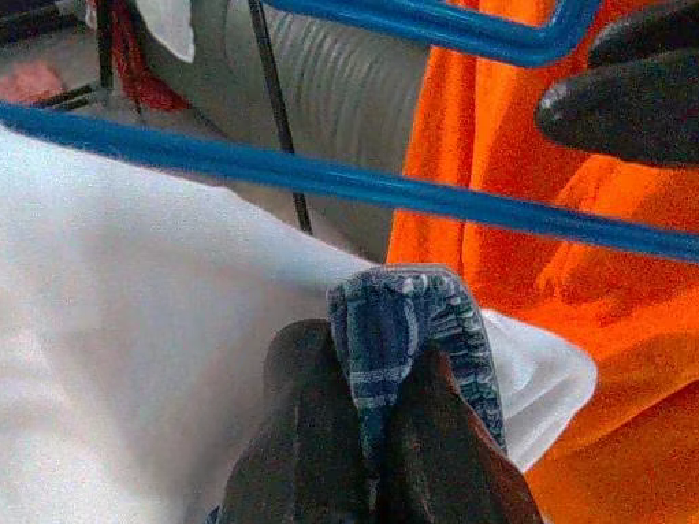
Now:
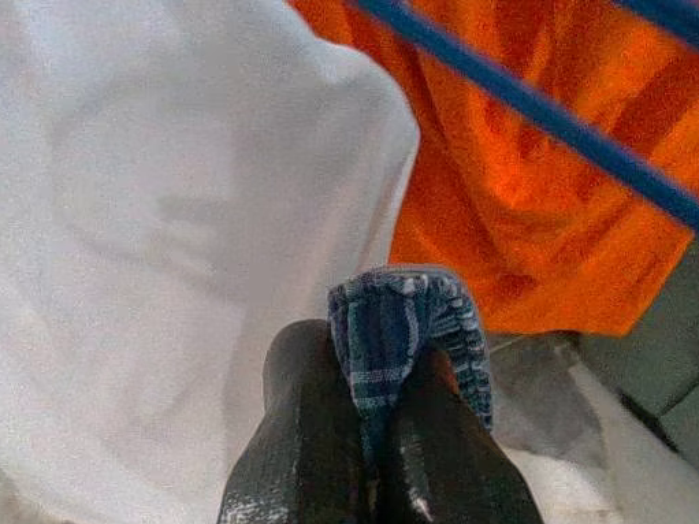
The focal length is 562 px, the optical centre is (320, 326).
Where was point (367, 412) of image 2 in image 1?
on the gripper
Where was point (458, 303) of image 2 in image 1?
on the gripper
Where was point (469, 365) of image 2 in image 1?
on the gripper
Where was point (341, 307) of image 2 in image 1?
on the gripper
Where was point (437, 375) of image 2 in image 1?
on the gripper
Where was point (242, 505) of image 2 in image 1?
on the gripper
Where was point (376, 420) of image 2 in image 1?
on the gripper
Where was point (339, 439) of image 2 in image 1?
on the gripper
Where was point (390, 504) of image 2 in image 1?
on the gripper
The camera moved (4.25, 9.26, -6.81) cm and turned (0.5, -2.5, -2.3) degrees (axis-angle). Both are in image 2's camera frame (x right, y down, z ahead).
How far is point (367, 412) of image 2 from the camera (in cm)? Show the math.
In image 1: it moves with the camera, so can't triangulate
Estimated depth ~ 7.1 cm
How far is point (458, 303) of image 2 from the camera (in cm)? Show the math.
In image 1: it moves with the camera, so can't triangulate
Estimated depth ~ 8.3 cm
